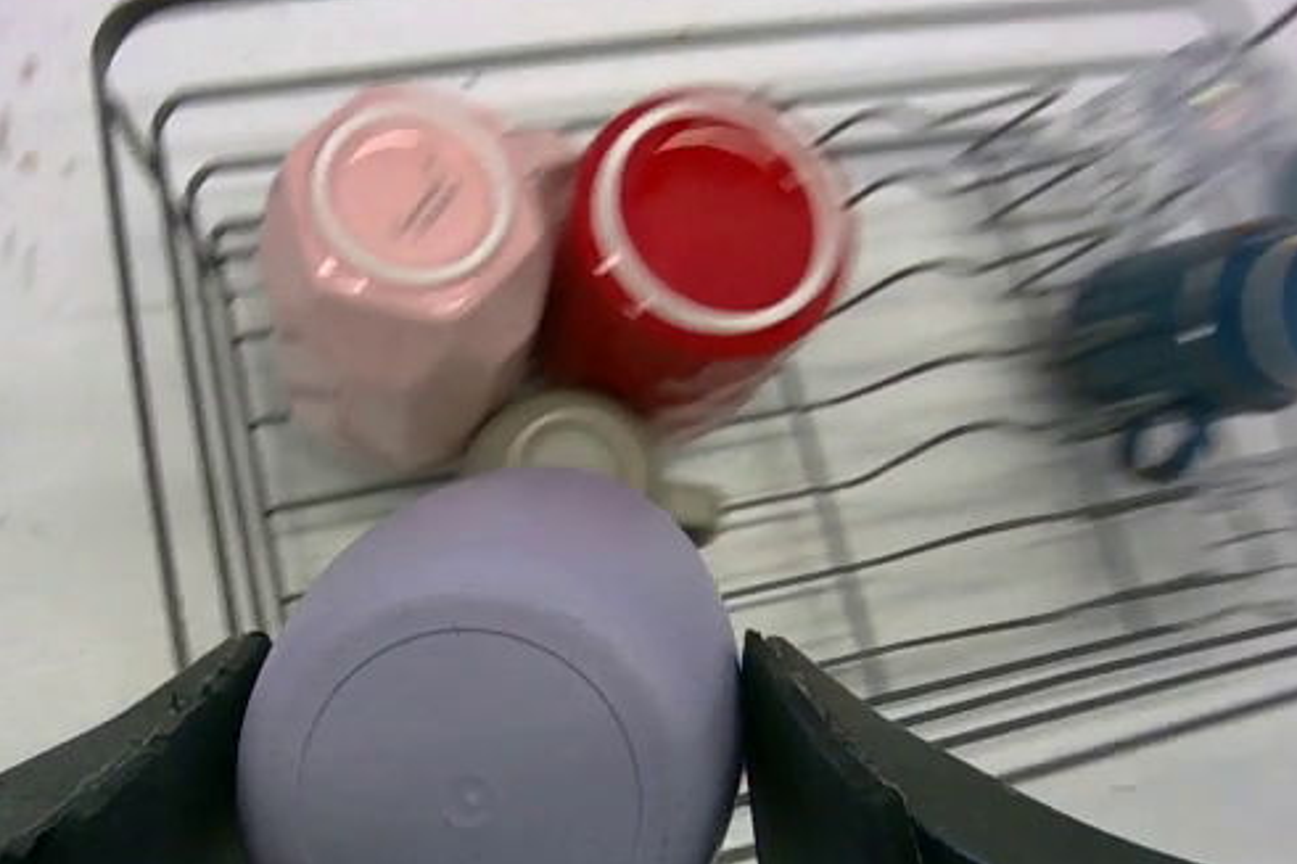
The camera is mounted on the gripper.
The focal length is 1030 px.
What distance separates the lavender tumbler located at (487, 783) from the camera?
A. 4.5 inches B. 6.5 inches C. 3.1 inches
A. 4.5 inches
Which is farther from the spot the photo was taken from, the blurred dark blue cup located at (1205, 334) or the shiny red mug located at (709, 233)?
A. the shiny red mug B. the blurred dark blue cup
B. the blurred dark blue cup
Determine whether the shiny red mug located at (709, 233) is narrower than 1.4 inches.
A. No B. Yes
A. No
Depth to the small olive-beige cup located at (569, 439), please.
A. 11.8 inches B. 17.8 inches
A. 11.8 inches
